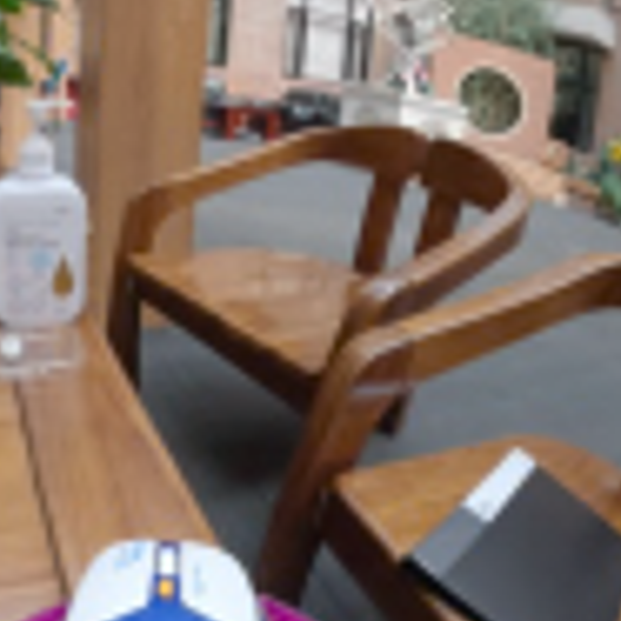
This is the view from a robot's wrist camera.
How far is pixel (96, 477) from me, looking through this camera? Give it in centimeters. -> approx. 31.0 cm
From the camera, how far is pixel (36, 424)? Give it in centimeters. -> approx. 34.5 cm
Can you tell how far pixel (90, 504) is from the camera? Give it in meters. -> approx. 0.289 m
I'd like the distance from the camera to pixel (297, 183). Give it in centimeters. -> approx. 452.6 cm
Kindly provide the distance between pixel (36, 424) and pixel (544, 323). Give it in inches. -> approx. 25.2 in
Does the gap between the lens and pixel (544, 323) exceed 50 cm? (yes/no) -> yes
